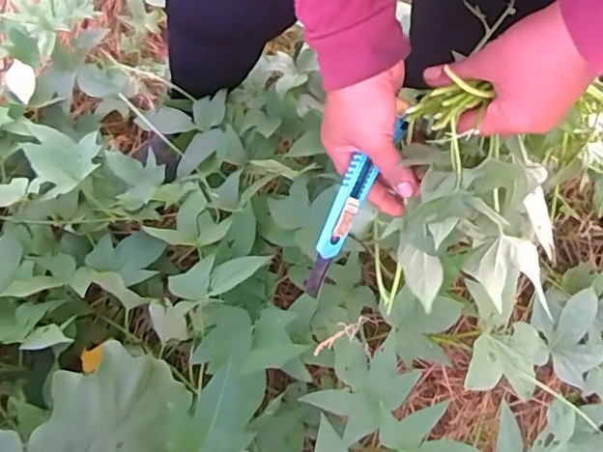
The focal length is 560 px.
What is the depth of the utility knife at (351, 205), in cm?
48.5
